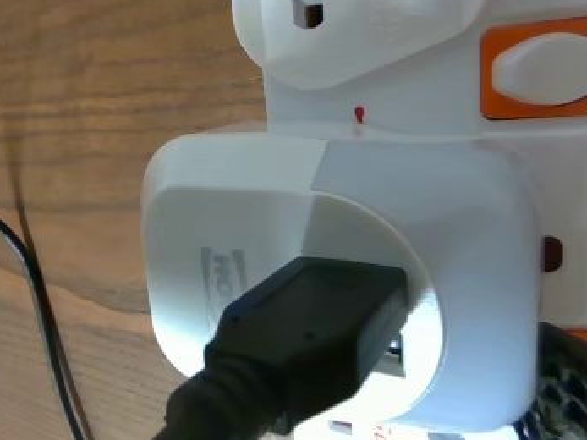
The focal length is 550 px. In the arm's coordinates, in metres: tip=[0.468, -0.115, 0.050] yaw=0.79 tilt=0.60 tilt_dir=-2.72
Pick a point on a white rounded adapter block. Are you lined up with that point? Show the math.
White rounded adapter block: at (261, 200)
Going straight down, the gripper lands at: (343, 270)
Offset right in the picture ≈ 0.007 m (measured parallel to the ground, though from here the point appears left of the landing spot)
Offset up in the picture ≈ 0.034 m
Picture right, in the arm's axes = (cos(yaw), sin(yaw)) = (cos(0.79), sin(0.79)) = (0.704, 0.710)
Picture up, in the arm's axes = (-sin(yaw), cos(yaw)) = (-0.710, 0.704)
Move = offset right × picture right + offset up × picture up = 0.007 × (0.704, 0.710) + 0.034 × (-0.710, 0.704) = (-0.019, 0.029) m
Goal = tip + move = (0.468, -0.115) + (-0.019, 0.029) = (0.449, -0.086) m
Distance to move = √((-0.019)² + 0.029²) = 0.035 m
Lined up (within 0.02 m)? 0.035 ≥ 0.02, so no
